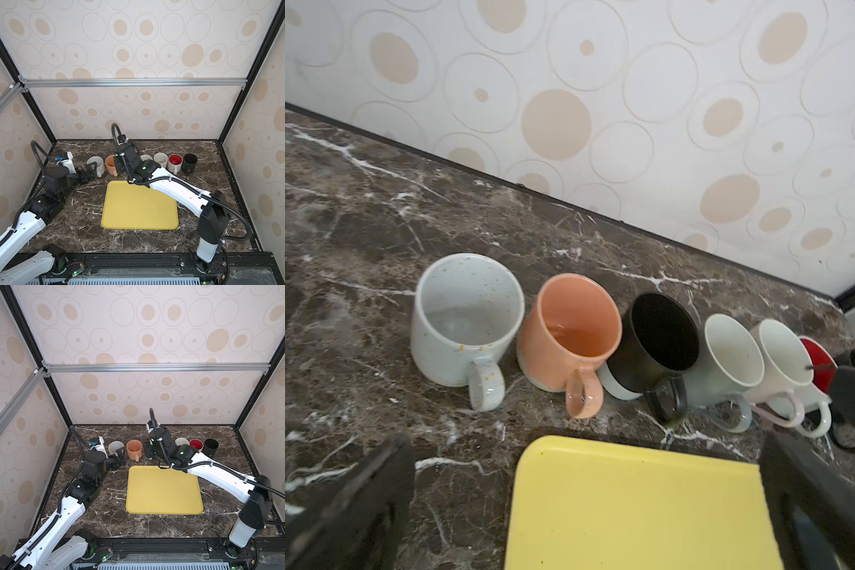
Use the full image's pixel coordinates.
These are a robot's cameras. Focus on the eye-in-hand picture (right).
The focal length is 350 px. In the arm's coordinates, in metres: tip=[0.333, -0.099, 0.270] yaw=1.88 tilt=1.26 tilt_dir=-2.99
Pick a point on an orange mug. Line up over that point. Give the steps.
Orange mug: pixel (569, 334)
Spot straight below the gripper: (437, 563)
Offset right in the picture ≈ 0.093 m
Offset up in the picture ≈ 0.200 m
Picture right, in the arm's axes = (cos(yaw), sin(yaw)) = (cos(1.88), sin(1.88)) = (-0.304, 0.953)
Picture up, in the arm's axes = (-sin(yaw), cos(yaw)) = (-0.953, -0.304)
Move = offset right * picture right + offset up * picture up = 0.093 * (-0.304, 0.953) + 0.200 * (-0.953, -0.304) = (-0.219, 0.028) m
Goal = tip + move = (0.333, -0.099) + (-0.219, 0.028) = (0.114, -0.071) m
Distance to move = sqrt((-0.219)^2 + 0.028^2) = 0.221 m
Lined up to begin with (within 0.02 m)? 0.221 >= 0.02, so no
